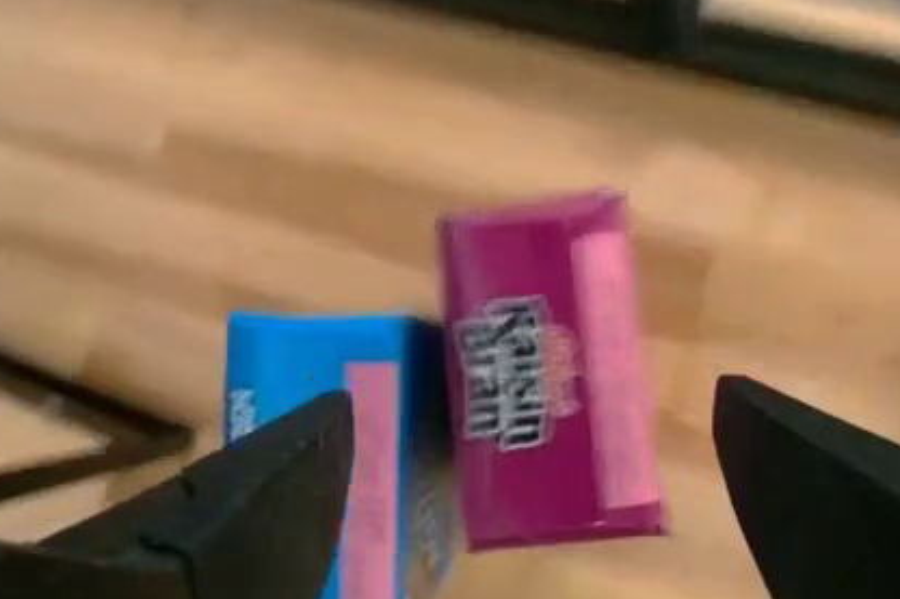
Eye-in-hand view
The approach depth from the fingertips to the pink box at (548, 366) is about 3 centimeters.
